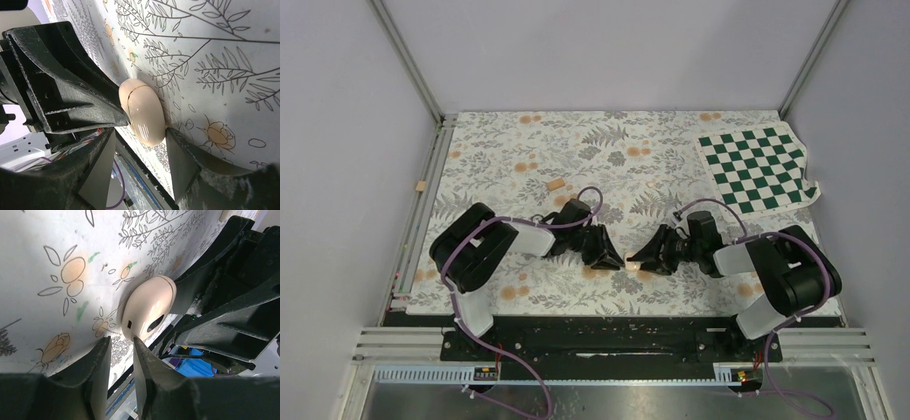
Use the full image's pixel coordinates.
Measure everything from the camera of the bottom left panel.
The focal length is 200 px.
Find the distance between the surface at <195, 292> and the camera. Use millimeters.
197
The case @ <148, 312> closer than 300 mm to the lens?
Yep.
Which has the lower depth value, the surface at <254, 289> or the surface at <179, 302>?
surface at <254, 289>
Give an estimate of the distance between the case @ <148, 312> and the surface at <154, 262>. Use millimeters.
37
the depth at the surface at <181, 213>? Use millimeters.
137
